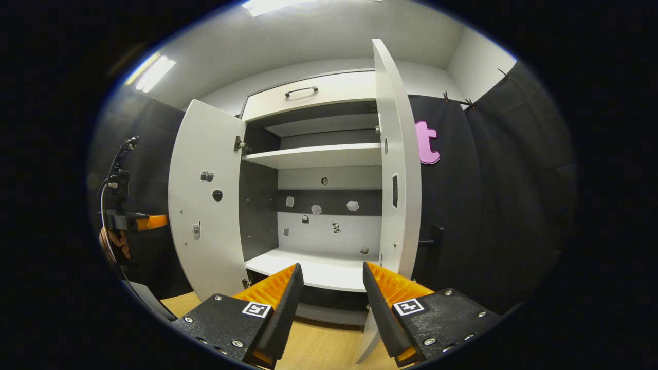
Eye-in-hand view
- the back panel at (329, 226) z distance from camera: 30.3 inches
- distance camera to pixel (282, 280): 4.5 inches
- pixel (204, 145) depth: 15.8 inches
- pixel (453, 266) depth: 25.4 inches
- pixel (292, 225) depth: 31.9 inches
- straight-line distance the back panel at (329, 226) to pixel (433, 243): 22.8 inches
